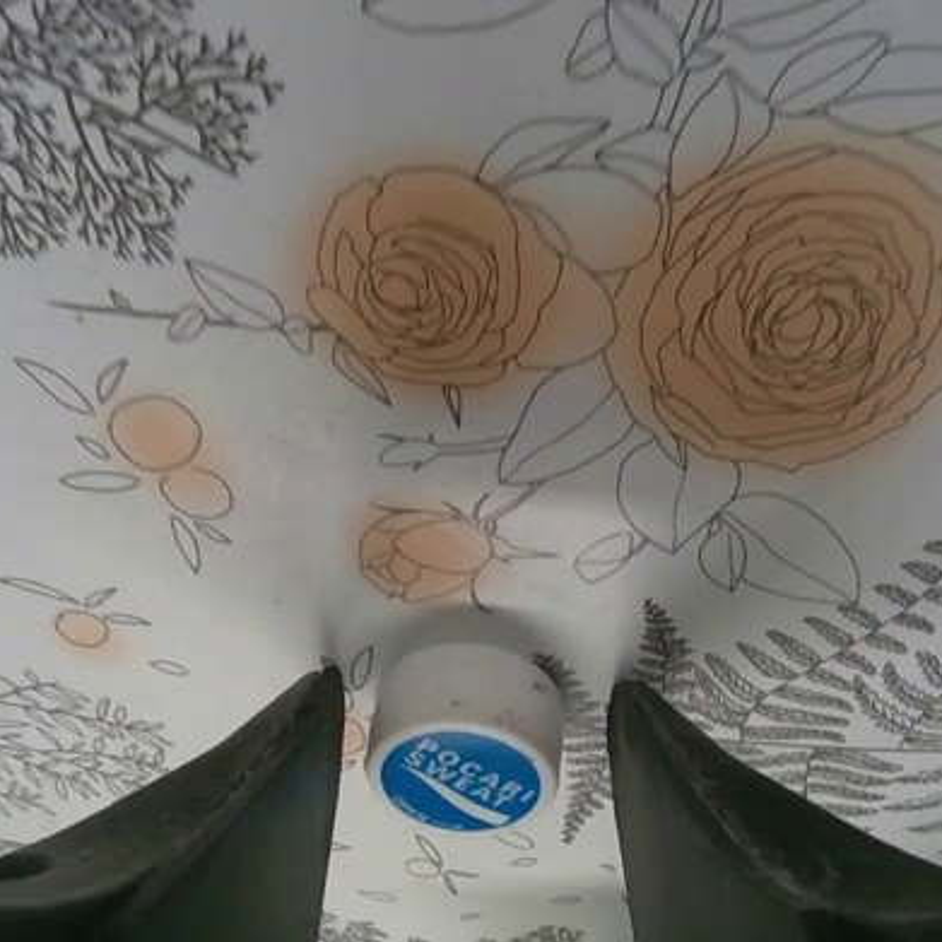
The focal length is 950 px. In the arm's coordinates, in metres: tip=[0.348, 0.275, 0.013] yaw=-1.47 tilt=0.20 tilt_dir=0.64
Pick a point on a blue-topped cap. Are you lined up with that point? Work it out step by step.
Blue-topped cap: at (463, 767)
Where the gripper would land: (473, 696)
Error right in the image ≈ 0.001 m
Error up in the image ≈ -0.001 m
Image right, in the arm's axes = (cos(yaw), sin(yaw)) = (cos(-1.47), sin(-1.47)) = (0.101, -0.995)
Image up, in the arm's axes = (-sin(yaw), cos(yaw)) = (0.995, 0.101)
Move = error right · image right + error up · image up = 0.001 · (0.101, -0.995) + (-0.001) · (0.995, 0.101) = (-0.001, -0.001) m
Goal = tip + move = (0.348, 0.275) + (-0.001, -0.001) = (0.347, 0.274) m
Length of the move = √((-0.001)² + (-0.001)²) = 0.001 m
Lined up (within 0.02 m)? 0.001 < 0.02, so yes
